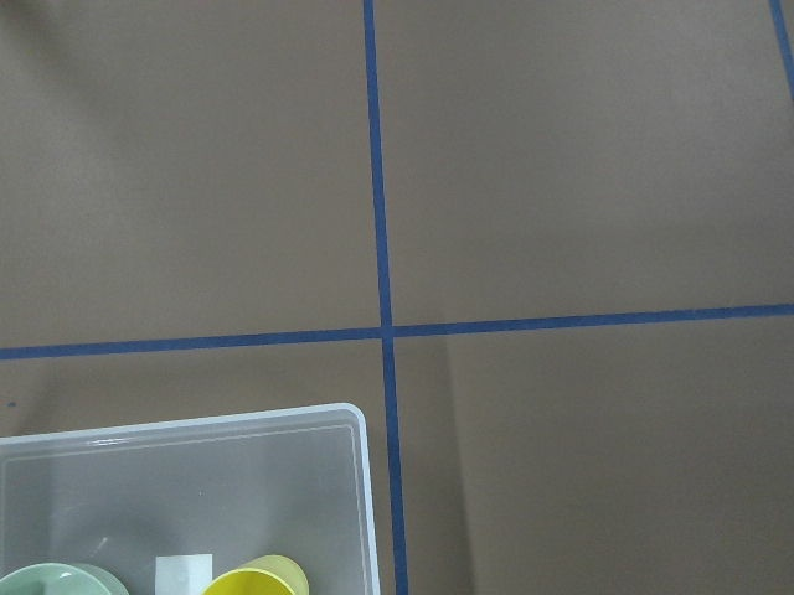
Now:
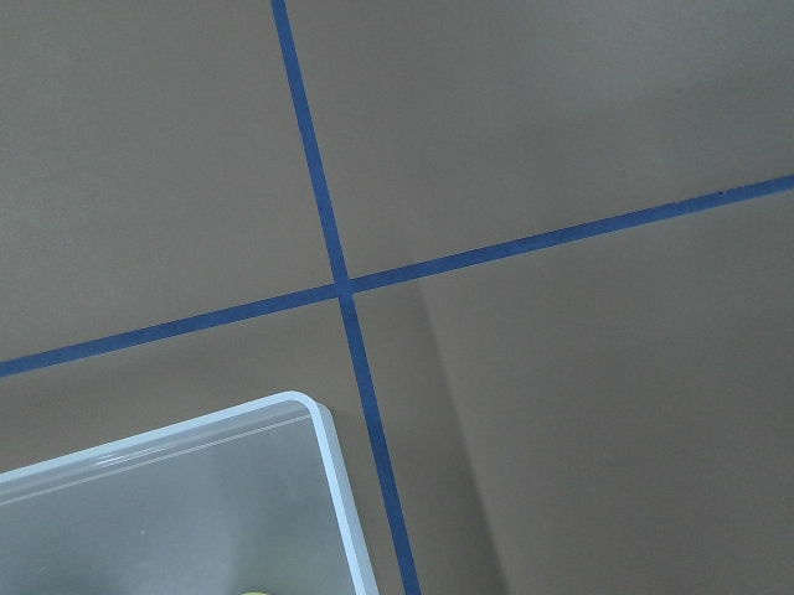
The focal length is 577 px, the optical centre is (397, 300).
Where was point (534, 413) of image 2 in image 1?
[518, 455]
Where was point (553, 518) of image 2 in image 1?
[520, 541]
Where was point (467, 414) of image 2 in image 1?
[466, 447]
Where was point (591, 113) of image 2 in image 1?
[599, 232]
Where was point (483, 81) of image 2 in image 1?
[520, 193]
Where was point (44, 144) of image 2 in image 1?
[178, 181]
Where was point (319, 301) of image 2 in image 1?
[366, 339]
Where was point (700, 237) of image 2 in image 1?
[668, 341]
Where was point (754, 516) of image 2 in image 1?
[678, 568]
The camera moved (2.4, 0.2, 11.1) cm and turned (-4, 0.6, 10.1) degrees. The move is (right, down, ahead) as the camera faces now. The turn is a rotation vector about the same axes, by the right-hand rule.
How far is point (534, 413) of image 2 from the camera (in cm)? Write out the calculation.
Match in image 1: (518, 455)
Lens distortion: small
With the camera's turn undone = (518, 455) rotated by (4, -0.6, -10.1) degrees = (531, 390)
Disparity in y = 390 - 413 = -23 px
Pixels from centre = 390 - 300 = 90 px
Depth = (focal length * move down - pixels from centre * move ahead) / disparity = (577 * 0.2 - 90 * 11.1) / (-23) = (115.4 - 999) / (-23) = -883.6 / (-23) = 38.4 cm
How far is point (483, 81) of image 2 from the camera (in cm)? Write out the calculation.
Match in image 1: (520, 193)
Lens distortion: small
With the camera's turn undone = (520, 193) rotated by (4, -0.6, -10.1) degrees = (491, 131)
Disparity in y = 131 - 81 = 50 px
Pixels from centre = 131 - 300 = -169 px
Depth = (focal length * move down - pixels from centre * move ahead) / disparity = (577 * 0.2 - (-169) * 11.1) / 50 = (115.4 - (-1875.9)) / 50 = 1991.3 / 50 = 39.8 cm
